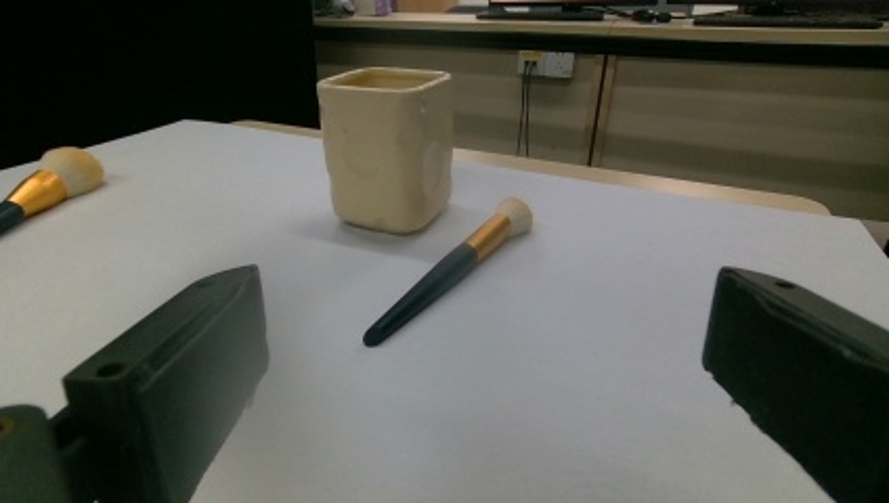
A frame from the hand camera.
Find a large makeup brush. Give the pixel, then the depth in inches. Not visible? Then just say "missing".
(40, 183), 15.2 inches
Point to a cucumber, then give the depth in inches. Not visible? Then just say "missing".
missing
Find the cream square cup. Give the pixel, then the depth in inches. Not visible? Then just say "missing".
(386, 147), 12.2 inches
